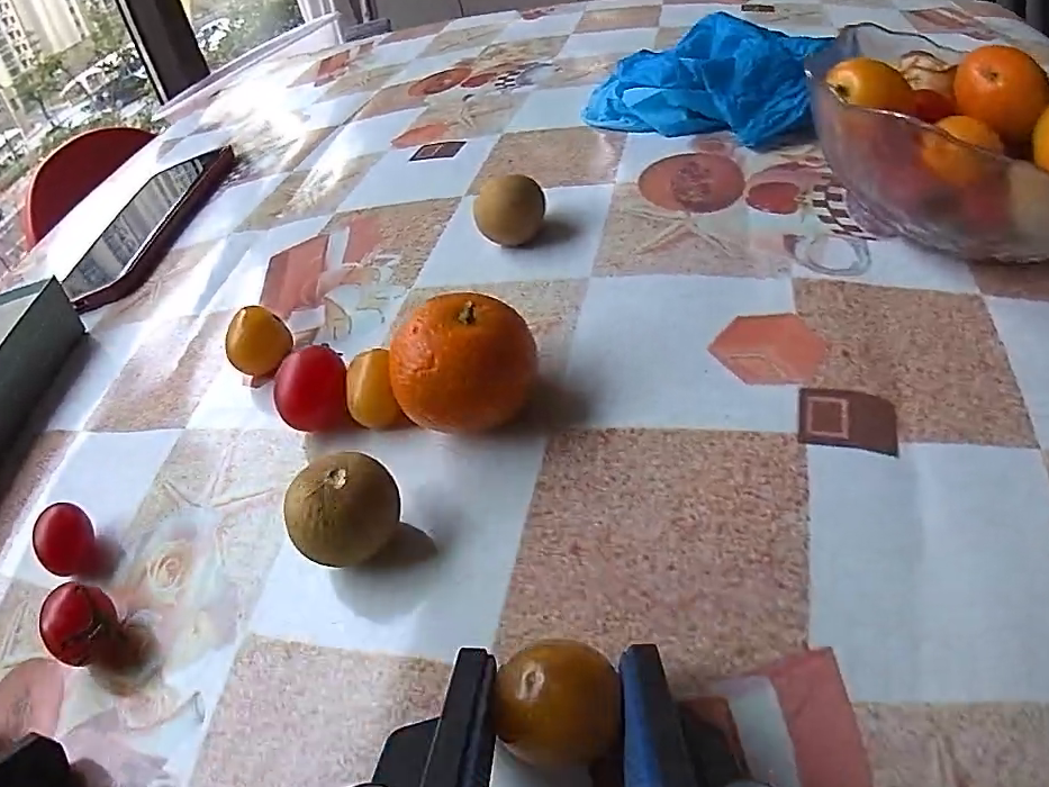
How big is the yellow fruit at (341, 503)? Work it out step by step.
True span ≈ 2.6 cm
Edge pixels: (341, 452), (341, 566)
Span in the image = 566 - 452 = 114 px
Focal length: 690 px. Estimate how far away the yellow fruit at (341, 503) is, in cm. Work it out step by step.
Distance from the camera = focal length × true span / span in the image = 690 × 2.6 / 114 = 15.7 cm
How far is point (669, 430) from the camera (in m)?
0.168
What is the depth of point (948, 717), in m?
0.112
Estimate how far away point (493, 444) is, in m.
0.176
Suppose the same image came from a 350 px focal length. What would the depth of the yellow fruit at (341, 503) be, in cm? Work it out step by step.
Distance from the camera = focal length × true span / span in the image = 350 × 2.6 / 114 = 8.0 cm
